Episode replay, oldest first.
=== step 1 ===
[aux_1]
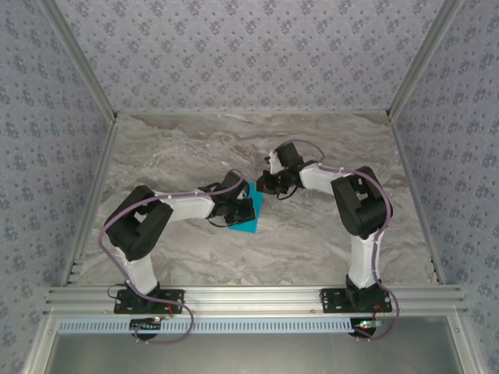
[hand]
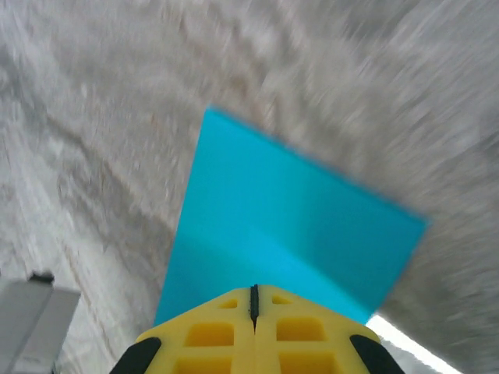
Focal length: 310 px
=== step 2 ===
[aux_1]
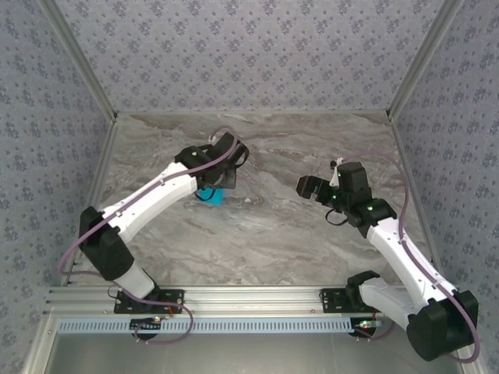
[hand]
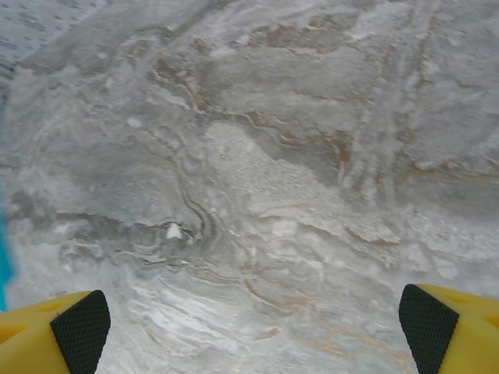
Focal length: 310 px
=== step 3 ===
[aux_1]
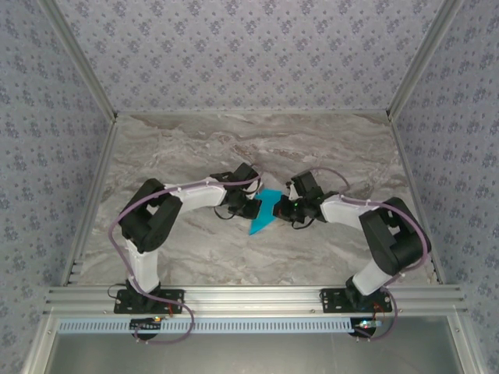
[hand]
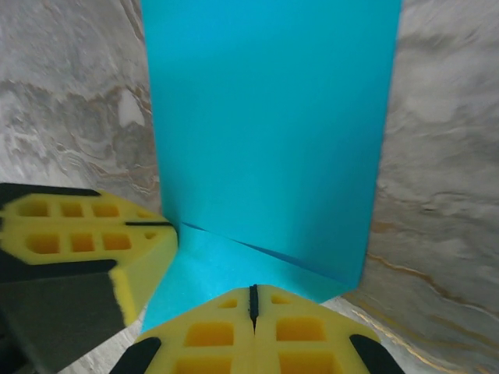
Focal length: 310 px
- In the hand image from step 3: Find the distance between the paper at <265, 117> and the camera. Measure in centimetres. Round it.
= 10
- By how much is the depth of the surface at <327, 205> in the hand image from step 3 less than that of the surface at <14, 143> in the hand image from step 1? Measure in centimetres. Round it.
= 27
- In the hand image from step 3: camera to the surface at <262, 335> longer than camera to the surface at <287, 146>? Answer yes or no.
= No.
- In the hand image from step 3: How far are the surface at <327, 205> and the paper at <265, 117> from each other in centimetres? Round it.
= 3
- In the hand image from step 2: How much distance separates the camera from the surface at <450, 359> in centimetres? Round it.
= 7
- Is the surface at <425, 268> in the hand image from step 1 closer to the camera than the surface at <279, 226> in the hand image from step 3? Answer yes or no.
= Yes.
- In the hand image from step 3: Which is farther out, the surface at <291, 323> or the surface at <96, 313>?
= surface at <96, 313>
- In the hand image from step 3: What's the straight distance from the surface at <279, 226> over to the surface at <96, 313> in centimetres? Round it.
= 7
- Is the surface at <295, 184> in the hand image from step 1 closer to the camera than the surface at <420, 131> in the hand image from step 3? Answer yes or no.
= No.
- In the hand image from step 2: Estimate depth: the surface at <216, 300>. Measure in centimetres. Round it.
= 29
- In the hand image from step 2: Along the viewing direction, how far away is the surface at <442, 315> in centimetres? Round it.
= 7
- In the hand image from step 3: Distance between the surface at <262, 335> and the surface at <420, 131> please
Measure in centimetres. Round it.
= 6
